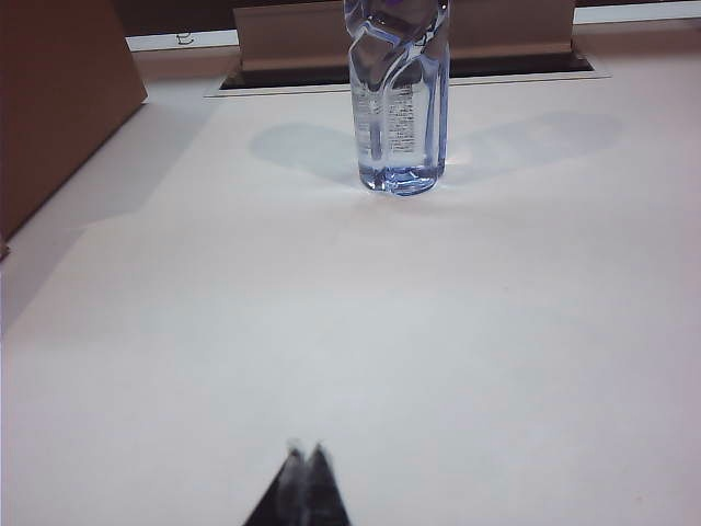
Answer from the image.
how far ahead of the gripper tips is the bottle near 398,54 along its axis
24.3 centimetres
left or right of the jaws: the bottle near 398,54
right
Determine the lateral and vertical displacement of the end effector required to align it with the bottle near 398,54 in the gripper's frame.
2.7 centimetres right; 3.3 centimetres up
